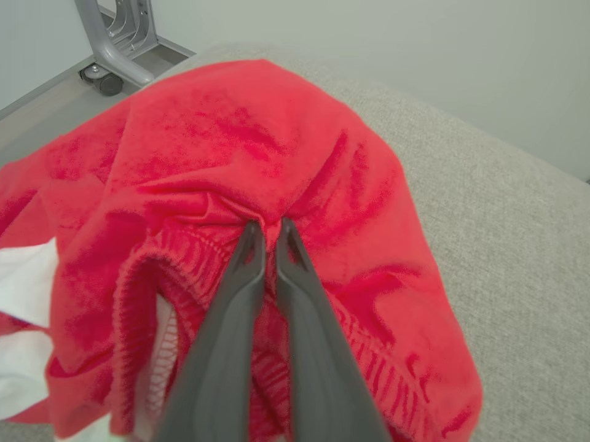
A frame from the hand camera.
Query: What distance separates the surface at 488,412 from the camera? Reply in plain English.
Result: I'd say 15.0cm.
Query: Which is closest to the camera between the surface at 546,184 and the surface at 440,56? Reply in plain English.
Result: Looks like the surface at 546,184.
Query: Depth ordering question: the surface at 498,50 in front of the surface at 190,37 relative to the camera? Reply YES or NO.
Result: YES
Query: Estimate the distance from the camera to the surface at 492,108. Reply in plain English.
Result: Roughly 52.3cm.
